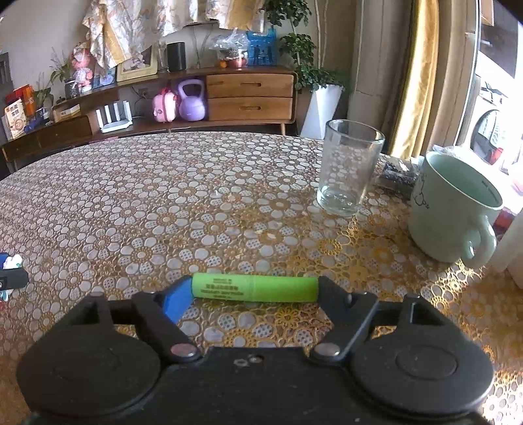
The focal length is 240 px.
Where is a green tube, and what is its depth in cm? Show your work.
Location: (208, 285)
Endpoints: (254, 301), (255, 275)
Span in the image = √((255 - 254)² + (301 - 275)²) = 26 px
True span ≈ 1.7 cm
Distance = focal length × true span / span in the image = 240 × 1.7 / 26 = 15.7 cm
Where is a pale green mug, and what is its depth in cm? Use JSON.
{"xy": [456, 205], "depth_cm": 13.4}
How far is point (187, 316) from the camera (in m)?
0.145
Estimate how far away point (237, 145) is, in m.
0.336
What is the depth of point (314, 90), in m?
1.239
